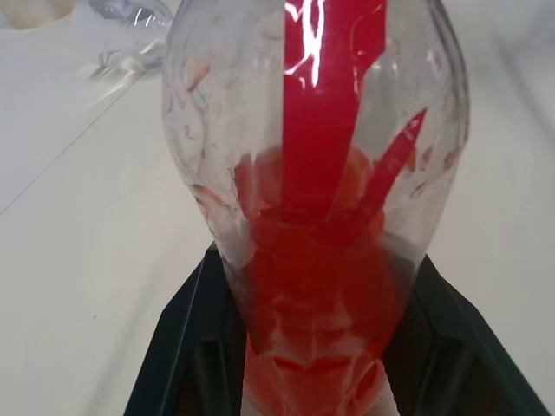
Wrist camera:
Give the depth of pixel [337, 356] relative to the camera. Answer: 0.068 m
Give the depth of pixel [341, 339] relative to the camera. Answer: 0.066 m
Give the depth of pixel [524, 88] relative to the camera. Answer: 0.221 m
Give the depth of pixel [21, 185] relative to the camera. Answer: 0.246 m
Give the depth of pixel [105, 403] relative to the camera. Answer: 0.135 m
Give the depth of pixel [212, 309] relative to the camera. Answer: 0.063 m
